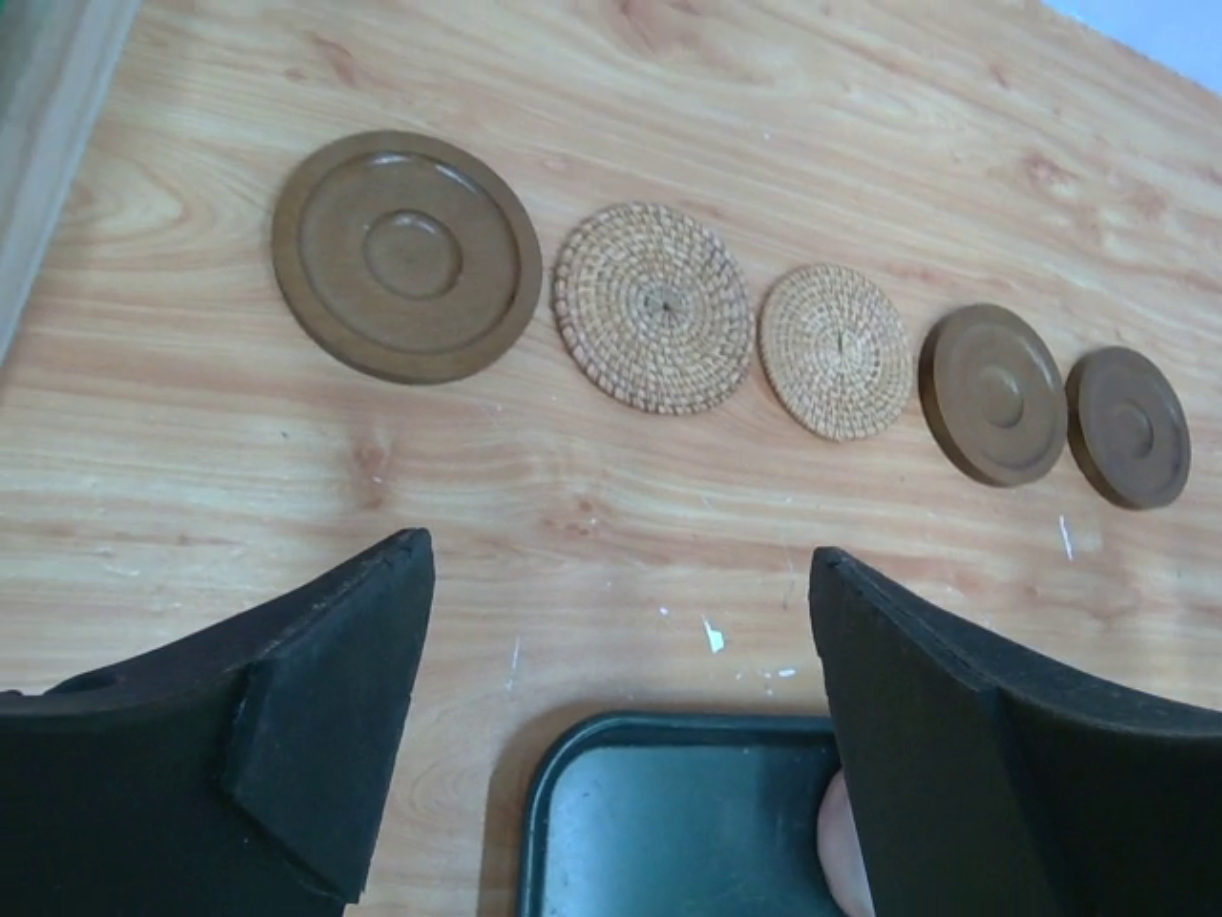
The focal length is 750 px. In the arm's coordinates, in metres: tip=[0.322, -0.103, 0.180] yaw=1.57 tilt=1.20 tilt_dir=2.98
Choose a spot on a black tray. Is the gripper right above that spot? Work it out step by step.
Black tray: pixel (659, 812)
Where the gripper would land: (457, 619)
Offset right in the image: about 0.091 m
Offset up in the image: about -0.074 m
Image right, in the arm's axes = (cos(yaw), sin(yaw)) = (cos(1.57), sin(1.57)) = (0.001, 1.000)
Image up, in the arm's axes = (-sin(yaw), cos(yaw)) = (-1.000, 0.001)
Move = offset right * image right + offset up * image up = 0.091 * (0.001, 1.000) + (-0.074) * (-1.000, 0.001) = (0.074, 0.091) m
New position = tip + move = (0.322, -0.103) + (0.074, 0.091) = (0.396, -0.012) m
Length of the move = sqrt(0.074^2 + 0.091^2) = 0.117 m
Lined up (within 0.02 m)? 0.117 >= 0.02, so no
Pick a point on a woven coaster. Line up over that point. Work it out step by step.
Woven coaster: pixel (652, 306)
Where the gripper would land: (457, 619)
Offset right in the image: about 0.076 m
Offset up in the image: about 0.150 m
Image right, in the arm's axes = (cos(yaw), sin(yaw)) = (cos(1.57), sin(1.57)) = (0.001, 1.000)
Image up, in the arm's axes = (-sin(yaw), cos(yaw)) = (-1.000, 0.001)
Move = offset right * image right + offset up * image up = 0.076 * (0.001, 1.000) + 0.150 * (-1.000, 0.001) = (-0.150, 0.076) m
New position = tip + move = (0.322, -0.103) + (-0.150, 0.076) = (0.172, -0.027) m
Length of the move = sqrt((-0.150)^2 + 0.076^2) = 0.168 m
Lined up already (within 0.02 m)? 0.168 >= 0.02, so no
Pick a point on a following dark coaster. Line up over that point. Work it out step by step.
Following dark coaster: pixel (405, 247)
Where the gripper would land: (457, 619)
Offset right in the image: about -0.038 m
Offset up in the image: about 0.149 m
Image right, in the arm's axes = (cos(yaw), sin(yaw)) = (cos(1.57), sin(1.57)) = (0.001, 1.000)
Image up, in the arm's axes = (-sin(yaw), cos(yaw)) = (-1.000, 0.001)
Move = offset right * image right + offset up * image up = -0.038 * (0.001, 1.000) + 0.149 * (-1.000, 0.001) = (-0.149, -0.038) m
New position = tip + move = (0.322, -0.103) + (-0.149, -0.038) = (0.173, -0.141) m
Length of the move = sqrt((-0.149)^2 + (-0.038)^2) = 0.154 m
Lined up already (within 0.02 m)? 0.154 >= 0.02, so no
